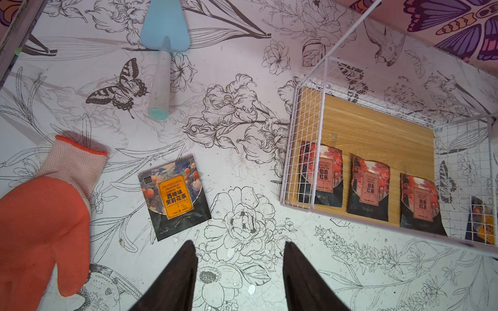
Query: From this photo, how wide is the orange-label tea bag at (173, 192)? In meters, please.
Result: 0.037
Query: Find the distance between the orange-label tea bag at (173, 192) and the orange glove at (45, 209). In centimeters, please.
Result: 14.8
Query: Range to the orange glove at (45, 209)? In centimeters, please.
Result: 21.3
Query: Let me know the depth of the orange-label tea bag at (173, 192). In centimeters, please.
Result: 24.6
